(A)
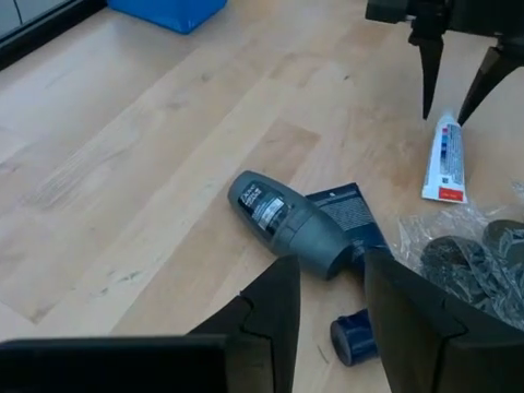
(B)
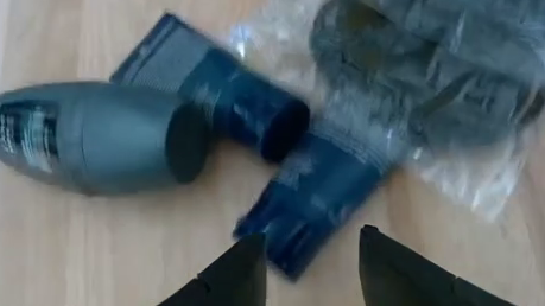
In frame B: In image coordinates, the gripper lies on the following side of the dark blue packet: right.
